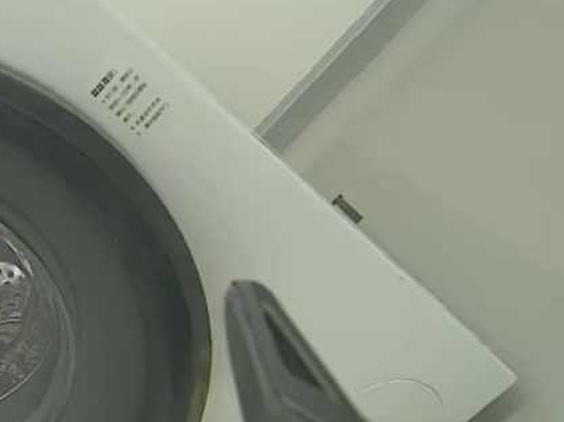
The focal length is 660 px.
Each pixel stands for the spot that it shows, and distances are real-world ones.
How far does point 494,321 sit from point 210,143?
38.9 centimetres

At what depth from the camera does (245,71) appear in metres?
1.09

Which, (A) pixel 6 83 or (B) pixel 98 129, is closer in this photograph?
(A) pixel 6 83

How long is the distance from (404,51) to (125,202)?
83.9 centimetres

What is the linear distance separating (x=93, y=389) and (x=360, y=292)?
0.694ft

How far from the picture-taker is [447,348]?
0.58 meters

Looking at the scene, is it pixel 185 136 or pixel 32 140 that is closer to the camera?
pixel 32 140

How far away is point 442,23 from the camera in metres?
1.12

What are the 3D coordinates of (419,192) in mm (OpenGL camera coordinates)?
(163, 22, -908)

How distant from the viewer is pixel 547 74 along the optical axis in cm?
89.1

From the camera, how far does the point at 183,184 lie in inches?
17.76

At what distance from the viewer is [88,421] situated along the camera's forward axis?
48.9 centimetres

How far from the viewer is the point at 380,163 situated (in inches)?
39.51

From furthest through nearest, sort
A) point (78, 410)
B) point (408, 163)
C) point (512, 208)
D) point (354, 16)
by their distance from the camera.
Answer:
1. point (354, 16)
2. point (408, 163)
3. point (512, 208)
4. point (78, 410)

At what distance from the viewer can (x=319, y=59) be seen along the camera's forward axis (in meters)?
1.13

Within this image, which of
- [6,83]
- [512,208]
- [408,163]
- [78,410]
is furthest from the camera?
[408,163]

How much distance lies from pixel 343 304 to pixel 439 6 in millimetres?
770

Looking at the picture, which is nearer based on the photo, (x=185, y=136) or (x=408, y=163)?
(x=185, y=136)

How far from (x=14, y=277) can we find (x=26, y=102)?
6.26 inches

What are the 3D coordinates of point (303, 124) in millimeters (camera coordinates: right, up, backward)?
(33, 149, -1207)

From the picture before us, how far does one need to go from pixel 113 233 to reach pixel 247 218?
0.10 metres

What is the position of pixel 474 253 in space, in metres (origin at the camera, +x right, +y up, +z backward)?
(0.195, -0.045, -0.786)

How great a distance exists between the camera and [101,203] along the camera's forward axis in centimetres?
40.1
